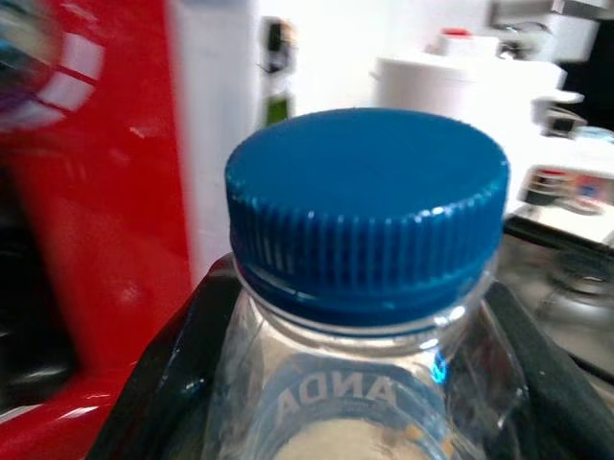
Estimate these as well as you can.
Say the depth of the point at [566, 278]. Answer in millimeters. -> approx. 413 mm
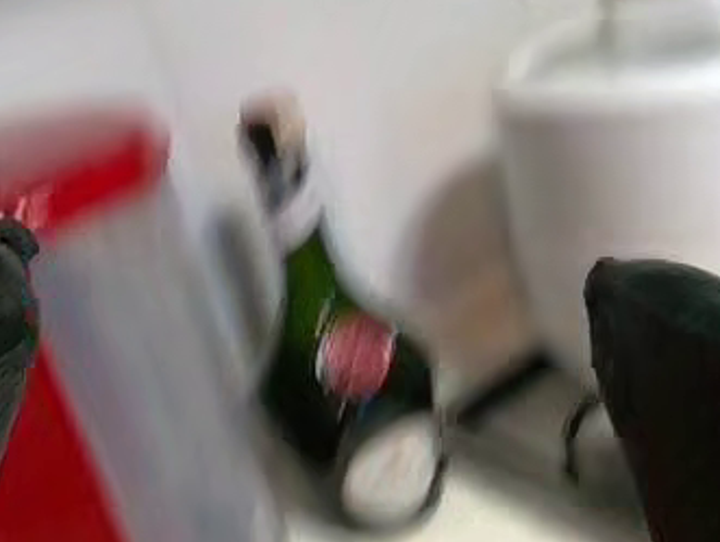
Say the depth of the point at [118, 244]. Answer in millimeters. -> approx. 253 mm
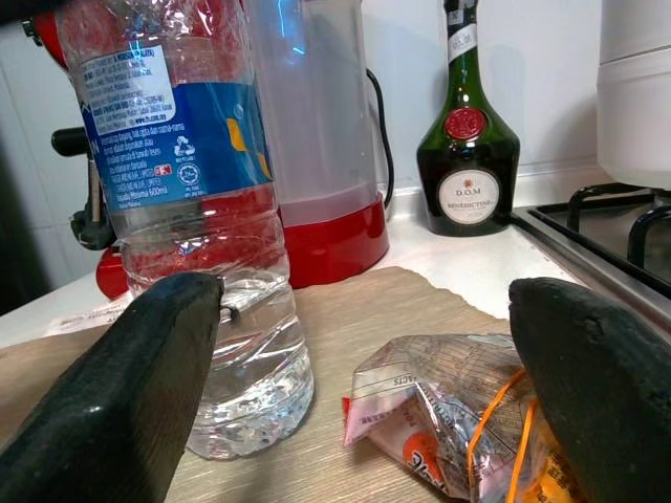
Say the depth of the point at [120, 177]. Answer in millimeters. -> approx. 128 mm
